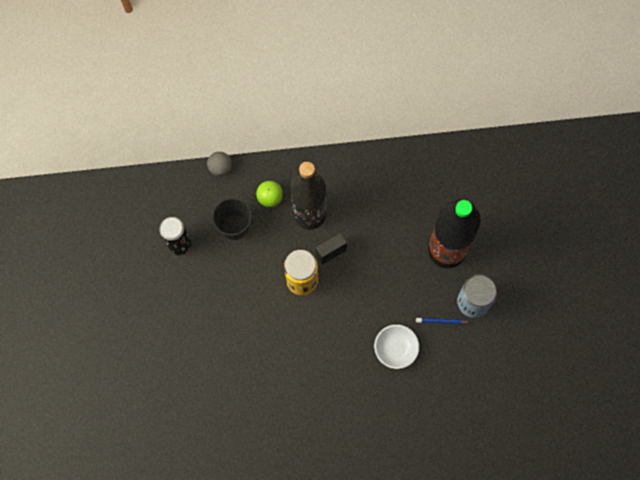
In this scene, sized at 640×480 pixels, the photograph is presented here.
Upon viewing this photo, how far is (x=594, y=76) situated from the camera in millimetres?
3380

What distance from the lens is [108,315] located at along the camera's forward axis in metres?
2.313

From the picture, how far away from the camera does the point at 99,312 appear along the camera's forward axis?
2.315m

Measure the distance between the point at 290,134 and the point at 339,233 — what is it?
3.611 ft

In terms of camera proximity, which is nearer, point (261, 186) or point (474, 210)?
point (474, 210)

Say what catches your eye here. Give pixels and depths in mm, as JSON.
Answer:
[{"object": "bottle", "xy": [308, 198], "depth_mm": 2172}]

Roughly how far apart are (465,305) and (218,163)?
64.6cm

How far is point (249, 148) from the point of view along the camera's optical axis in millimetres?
3321

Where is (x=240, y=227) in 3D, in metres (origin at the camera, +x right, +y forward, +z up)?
(-0.183, 2.364, 0.029)

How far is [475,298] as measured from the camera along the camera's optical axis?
7.227 ft

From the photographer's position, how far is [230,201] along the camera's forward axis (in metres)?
2.311

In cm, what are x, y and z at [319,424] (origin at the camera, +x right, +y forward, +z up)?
(-0.1, 224.0, -40.2)

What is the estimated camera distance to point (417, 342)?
2264 millimetres

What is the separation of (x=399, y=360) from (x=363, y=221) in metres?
0.333

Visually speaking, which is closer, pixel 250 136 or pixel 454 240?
pixel 454 240

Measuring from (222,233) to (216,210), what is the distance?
0.058 metres

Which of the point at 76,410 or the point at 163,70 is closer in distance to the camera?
the point at 76,410

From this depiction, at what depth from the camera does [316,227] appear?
2.359 metres
